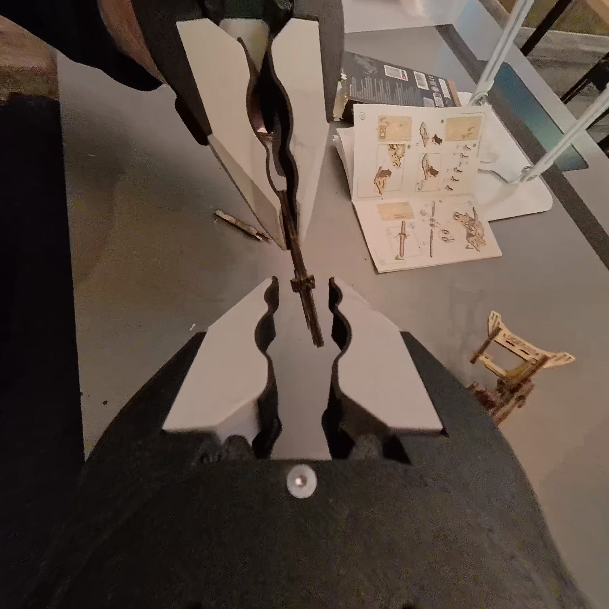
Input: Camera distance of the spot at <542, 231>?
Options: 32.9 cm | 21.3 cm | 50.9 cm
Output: 32.9 cm
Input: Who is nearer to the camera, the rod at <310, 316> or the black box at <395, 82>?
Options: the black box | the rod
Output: the rod
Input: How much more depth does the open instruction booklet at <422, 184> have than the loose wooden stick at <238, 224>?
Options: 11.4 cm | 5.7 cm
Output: 5.7 cm
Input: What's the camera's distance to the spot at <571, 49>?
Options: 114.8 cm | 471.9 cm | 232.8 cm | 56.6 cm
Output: 232.8 cm
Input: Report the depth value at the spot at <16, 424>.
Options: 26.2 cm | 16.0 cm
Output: 16.0 cm
